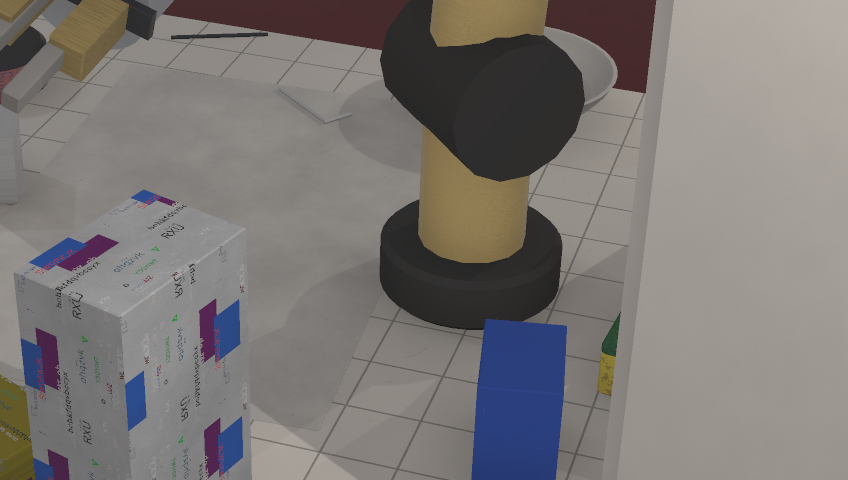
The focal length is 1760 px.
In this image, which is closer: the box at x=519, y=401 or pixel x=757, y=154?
pixel x=757, y=154
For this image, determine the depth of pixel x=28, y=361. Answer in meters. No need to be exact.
approx. 0.81 metres
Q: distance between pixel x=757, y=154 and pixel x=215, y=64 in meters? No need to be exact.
approx. 0.74 metres
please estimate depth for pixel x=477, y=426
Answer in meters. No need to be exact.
approx. 0.91 metres
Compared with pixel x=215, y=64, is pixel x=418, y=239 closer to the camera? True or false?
true
